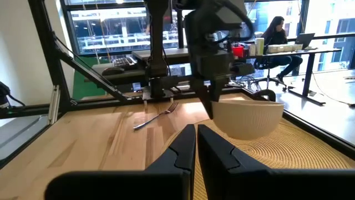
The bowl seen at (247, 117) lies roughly 8.7 in from the fingertips.
